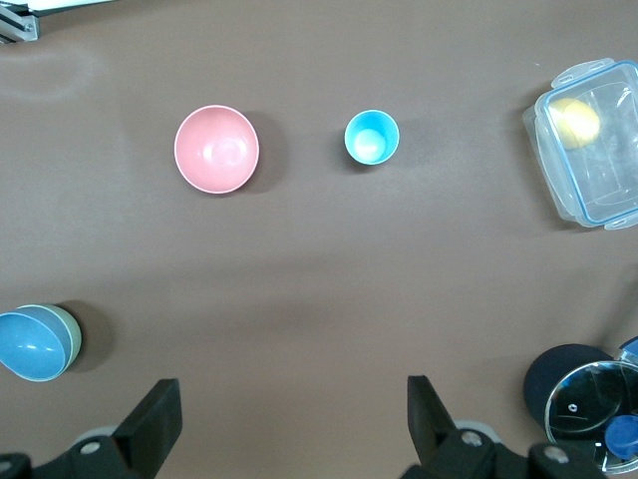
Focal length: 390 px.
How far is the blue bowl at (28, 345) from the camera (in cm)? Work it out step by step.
True size ≈ 12.6 cm
Opposite edges: (41, 304), (41, 381)
Size in pixels = 381 - 304 = 77 px
Depth = focal length × true size / size in pixels = 390 × 12.6 / 77 = 63.8 cm
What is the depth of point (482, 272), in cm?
62.9
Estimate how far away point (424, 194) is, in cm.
62.5
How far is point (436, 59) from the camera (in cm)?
60.5
